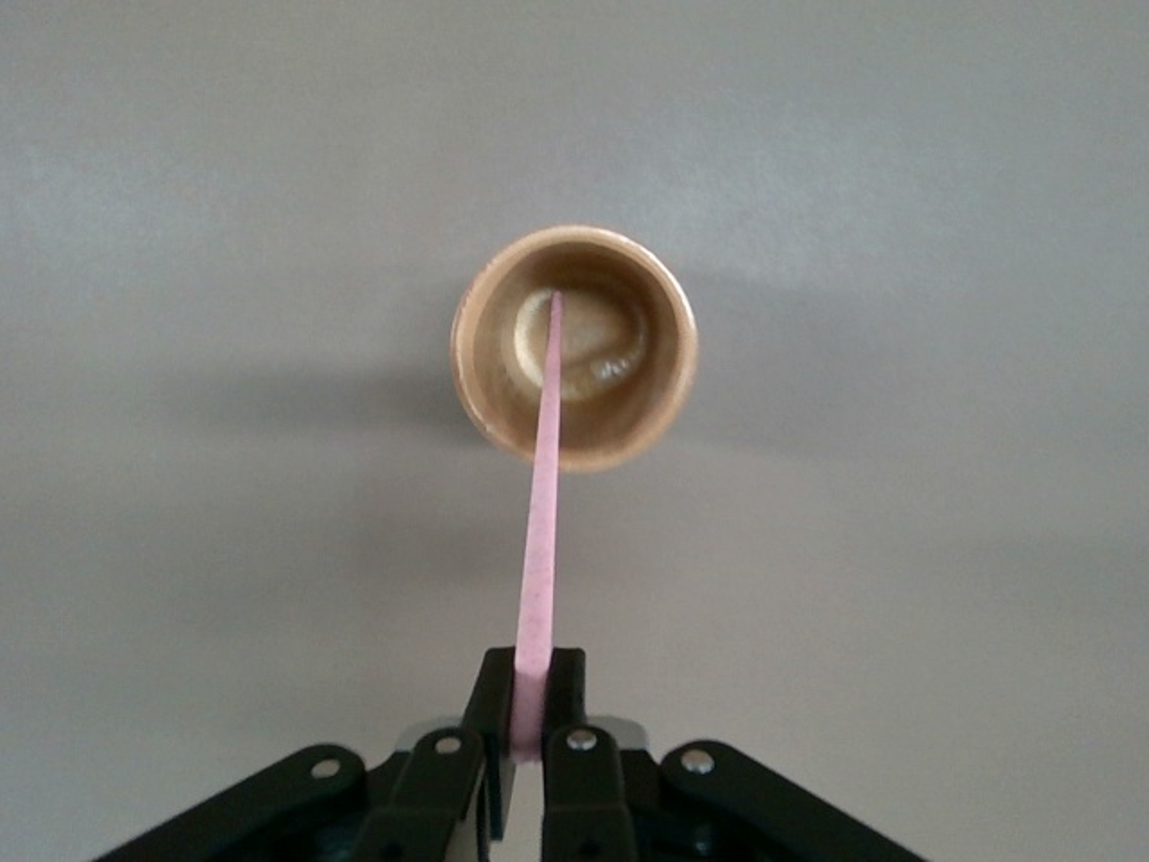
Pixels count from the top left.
The true width of the orange-brown cup at pixel 629,322 is 8.9 cm.
